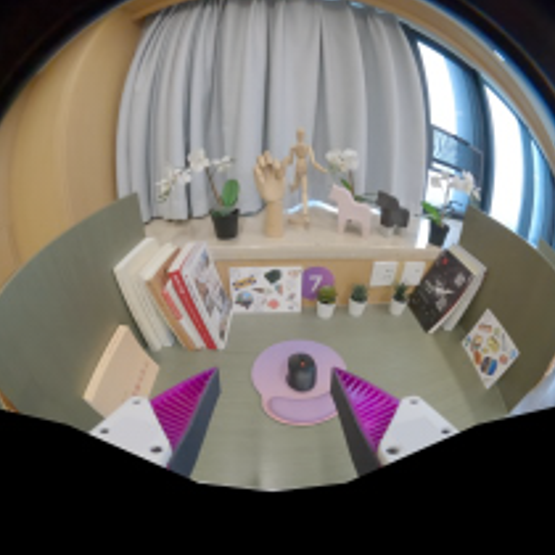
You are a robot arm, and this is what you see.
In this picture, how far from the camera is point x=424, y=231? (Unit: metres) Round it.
~0.81 metres

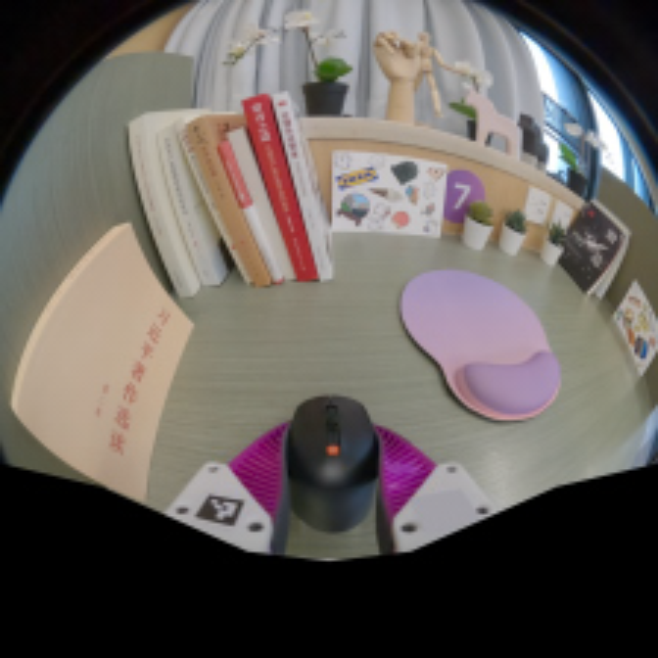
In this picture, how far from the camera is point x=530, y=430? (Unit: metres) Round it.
~0.18 metres

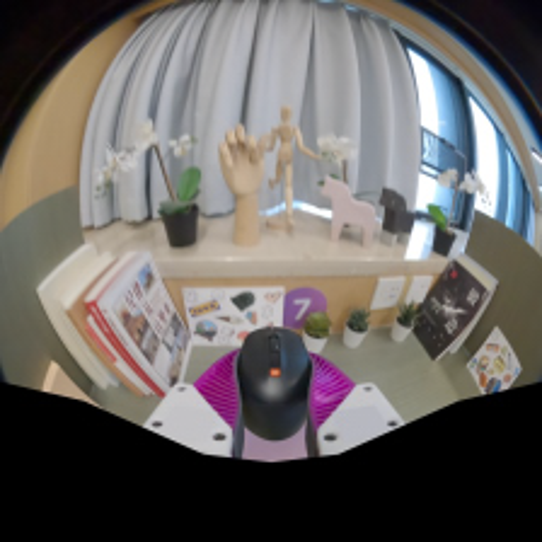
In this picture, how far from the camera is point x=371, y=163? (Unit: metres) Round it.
~0.68 metres

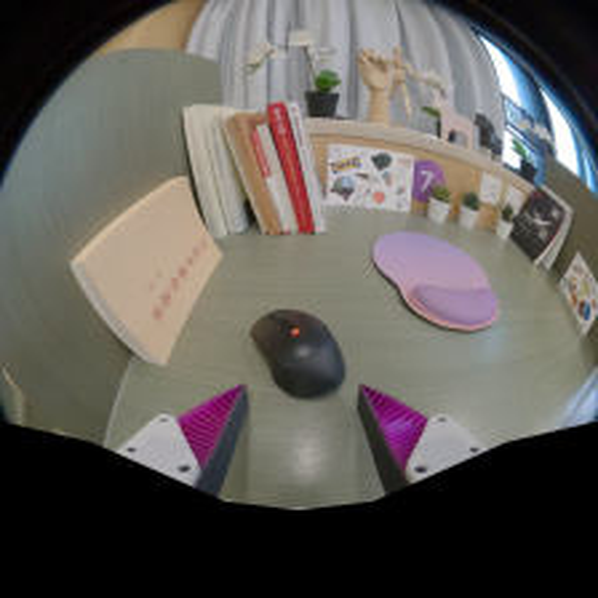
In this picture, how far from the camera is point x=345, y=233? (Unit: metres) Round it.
~0.42 metres

